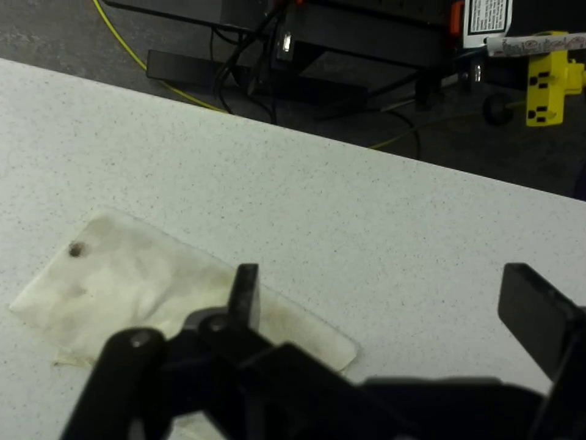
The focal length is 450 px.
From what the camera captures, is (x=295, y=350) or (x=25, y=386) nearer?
(x=295, y=350)

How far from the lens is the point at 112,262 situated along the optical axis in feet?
1.387

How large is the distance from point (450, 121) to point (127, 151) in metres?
1.192

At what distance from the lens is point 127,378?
9.4 centimetres

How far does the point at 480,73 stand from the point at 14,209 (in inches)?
19.64

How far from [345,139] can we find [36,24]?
0.895 metres

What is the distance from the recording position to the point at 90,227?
415 mm

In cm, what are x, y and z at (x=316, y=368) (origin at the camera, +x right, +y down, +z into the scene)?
(0.5, 3.0, 9.2)

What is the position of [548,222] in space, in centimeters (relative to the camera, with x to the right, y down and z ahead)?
(29.9, 0.3, 52.6)

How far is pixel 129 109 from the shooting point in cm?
41.4

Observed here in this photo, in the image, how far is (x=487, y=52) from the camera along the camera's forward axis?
51.1 centimetres

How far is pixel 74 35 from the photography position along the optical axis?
1210 millimetres

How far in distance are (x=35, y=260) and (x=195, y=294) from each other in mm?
147

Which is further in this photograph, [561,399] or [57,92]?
[57,92]

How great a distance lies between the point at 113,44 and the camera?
123.0 cm

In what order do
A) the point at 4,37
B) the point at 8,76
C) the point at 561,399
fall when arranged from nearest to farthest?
the point at 561,399 → the point at 8,76 → the point at 4,37

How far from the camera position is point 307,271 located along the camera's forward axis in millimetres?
467

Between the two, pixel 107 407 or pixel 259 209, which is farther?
pixel 259 209

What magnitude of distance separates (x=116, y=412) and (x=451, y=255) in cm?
46.8

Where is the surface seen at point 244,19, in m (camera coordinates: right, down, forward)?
(-0.064, -0.264, 0.591)

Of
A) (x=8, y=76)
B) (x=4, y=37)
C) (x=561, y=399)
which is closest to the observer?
(x=561, y=399)

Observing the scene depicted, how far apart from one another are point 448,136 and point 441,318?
1013 mm

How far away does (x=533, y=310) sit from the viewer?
13.7 centimetres
